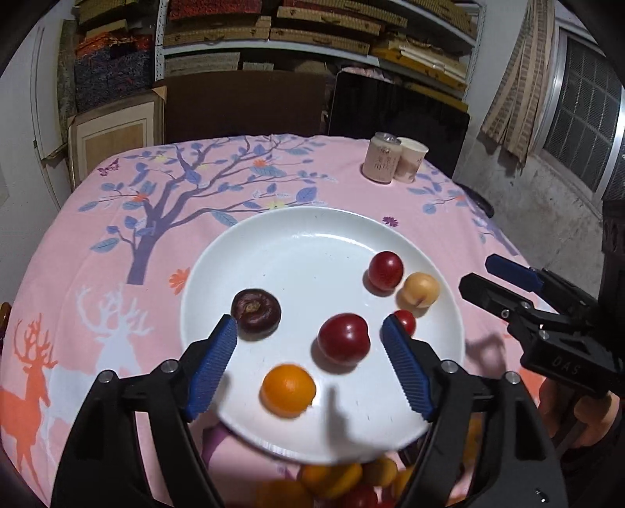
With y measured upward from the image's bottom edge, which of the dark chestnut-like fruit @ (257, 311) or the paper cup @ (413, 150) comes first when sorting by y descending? the paper cup
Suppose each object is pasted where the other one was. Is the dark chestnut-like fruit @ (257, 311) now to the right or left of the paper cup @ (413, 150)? right
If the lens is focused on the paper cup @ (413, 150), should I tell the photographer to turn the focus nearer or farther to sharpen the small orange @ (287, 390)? nearer
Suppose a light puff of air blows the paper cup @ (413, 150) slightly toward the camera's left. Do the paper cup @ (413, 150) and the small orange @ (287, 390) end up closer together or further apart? closer together
